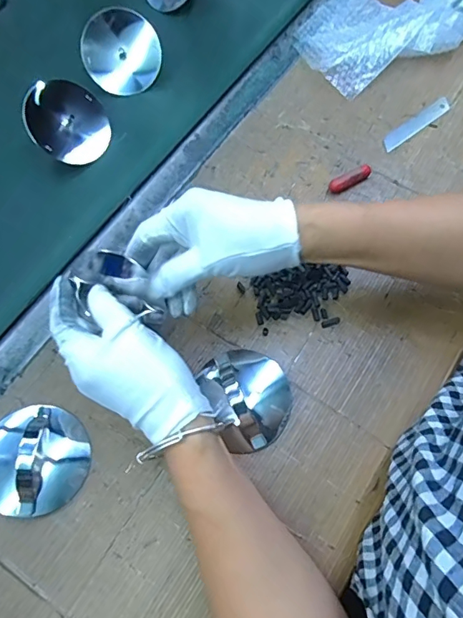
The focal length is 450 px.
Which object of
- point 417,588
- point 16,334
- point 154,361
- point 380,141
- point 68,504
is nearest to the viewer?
point 417,588

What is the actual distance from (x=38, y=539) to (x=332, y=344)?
0.29 metres

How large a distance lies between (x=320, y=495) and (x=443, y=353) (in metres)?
0.17

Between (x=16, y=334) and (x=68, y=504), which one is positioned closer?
(x=68, y=504)

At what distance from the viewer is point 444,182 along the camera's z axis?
0.48m

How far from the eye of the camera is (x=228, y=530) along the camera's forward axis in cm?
29.7

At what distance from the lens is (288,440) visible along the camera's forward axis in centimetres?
38.3

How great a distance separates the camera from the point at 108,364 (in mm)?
313

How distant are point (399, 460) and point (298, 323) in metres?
0.15

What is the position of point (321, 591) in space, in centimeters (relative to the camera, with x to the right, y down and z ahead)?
(6.0, 18.9, 30.4)

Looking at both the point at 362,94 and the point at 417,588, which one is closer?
the point at 417,588

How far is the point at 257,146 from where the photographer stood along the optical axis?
497mm

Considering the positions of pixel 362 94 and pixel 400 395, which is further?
pixel 362 94

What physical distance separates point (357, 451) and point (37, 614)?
10.68 inches

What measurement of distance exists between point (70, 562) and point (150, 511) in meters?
0.07

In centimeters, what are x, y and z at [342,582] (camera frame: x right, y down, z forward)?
(8.4, 20.7, 34.5)

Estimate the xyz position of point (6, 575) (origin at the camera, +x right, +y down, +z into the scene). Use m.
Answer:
(-0.168, 0.199, 0.340)

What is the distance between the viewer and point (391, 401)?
0.39 m

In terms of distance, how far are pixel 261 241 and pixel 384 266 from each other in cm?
10.1

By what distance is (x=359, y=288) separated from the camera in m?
0.43

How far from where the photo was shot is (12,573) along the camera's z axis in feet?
1.12

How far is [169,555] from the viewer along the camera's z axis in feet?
1.15

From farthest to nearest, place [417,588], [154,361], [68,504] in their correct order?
[68,504] → [154,361] → [417,588]
